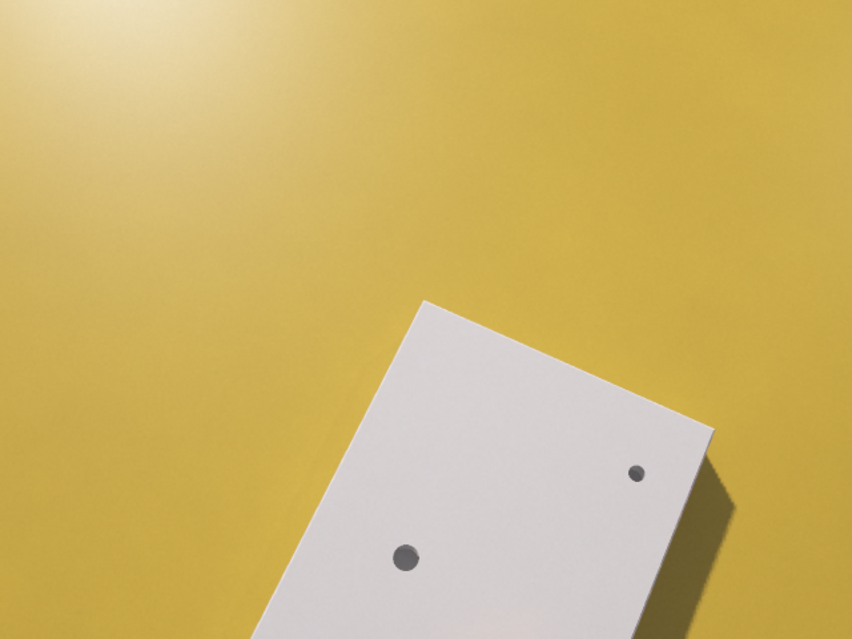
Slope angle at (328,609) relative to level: 0 deg
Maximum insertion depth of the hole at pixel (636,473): 0.5 centimeters
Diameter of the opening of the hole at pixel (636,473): 0.4 centimeters
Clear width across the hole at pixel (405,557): 0.6 centimeters
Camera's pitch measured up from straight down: 21 deg
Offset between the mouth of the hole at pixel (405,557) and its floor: 0.6 centimeters
